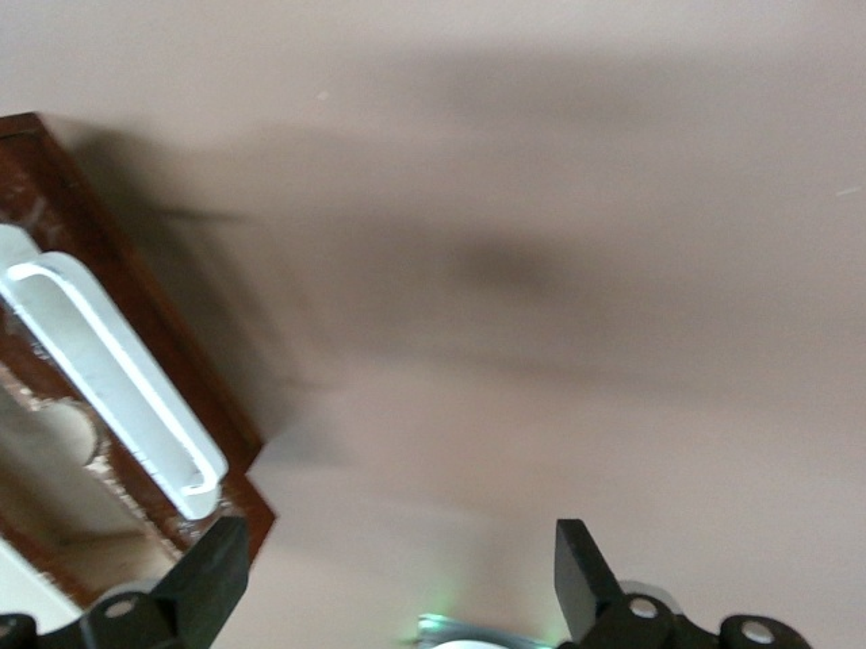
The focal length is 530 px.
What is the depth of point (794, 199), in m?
0.33
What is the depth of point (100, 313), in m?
0.30
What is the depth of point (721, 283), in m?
0.37
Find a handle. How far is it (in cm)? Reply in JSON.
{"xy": [115, 386], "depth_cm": 31.2}
